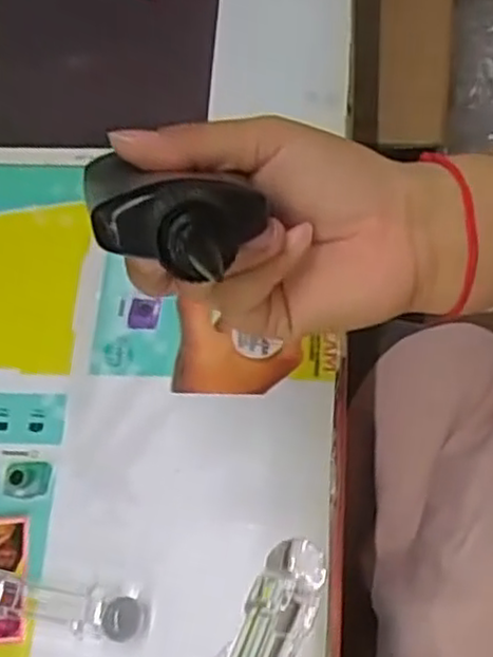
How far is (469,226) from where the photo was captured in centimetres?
28.0

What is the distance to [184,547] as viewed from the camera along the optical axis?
1.184 ft

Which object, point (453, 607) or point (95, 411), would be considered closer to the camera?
point (453, 607)

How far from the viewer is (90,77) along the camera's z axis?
1.692 feet

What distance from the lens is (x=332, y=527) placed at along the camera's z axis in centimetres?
35.7

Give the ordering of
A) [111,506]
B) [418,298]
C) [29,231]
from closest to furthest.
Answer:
[418,298], [111,506], [29,231]

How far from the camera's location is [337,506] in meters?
0.362

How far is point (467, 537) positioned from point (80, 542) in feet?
0.654

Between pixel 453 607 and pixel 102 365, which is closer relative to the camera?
pixel 453 607

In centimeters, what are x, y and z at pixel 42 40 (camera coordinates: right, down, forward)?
(-13.0, -18.4, 52.7)

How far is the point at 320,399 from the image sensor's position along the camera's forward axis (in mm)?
384

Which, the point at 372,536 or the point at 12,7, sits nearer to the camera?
the point at 372,536

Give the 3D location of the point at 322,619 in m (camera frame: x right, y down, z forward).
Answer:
(0.036, 0.140, 0.335)

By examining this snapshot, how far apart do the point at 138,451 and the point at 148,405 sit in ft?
0.084

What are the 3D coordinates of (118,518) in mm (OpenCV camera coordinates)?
(-64, 98, 372)

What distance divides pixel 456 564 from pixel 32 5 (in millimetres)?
447

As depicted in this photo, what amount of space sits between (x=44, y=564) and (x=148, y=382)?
10.6 cm

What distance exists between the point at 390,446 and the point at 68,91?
0.315 m

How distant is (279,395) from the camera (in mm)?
388

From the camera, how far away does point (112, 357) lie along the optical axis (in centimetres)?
40.7

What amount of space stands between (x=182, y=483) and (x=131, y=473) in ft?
0.089

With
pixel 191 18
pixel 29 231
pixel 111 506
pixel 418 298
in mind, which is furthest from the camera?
pixel 191 18

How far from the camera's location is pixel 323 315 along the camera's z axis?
0.939ft
